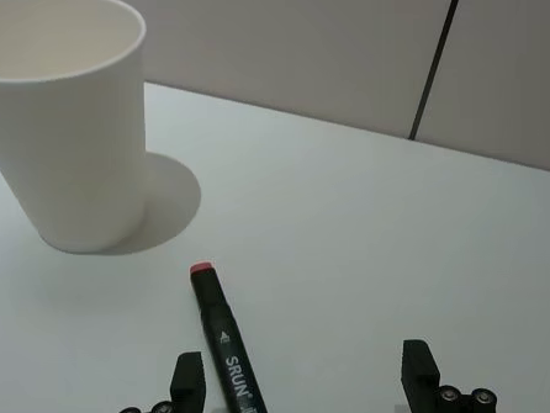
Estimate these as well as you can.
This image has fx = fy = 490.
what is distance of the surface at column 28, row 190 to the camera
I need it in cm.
25.1 centimeters
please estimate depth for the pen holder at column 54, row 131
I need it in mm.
220 millimeters
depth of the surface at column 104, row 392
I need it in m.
0.224 meters
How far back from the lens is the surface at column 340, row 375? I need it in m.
0.236 meters
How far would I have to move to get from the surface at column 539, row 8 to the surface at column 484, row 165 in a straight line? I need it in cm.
10.9 centimeters
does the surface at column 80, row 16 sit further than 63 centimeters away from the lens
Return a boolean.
false
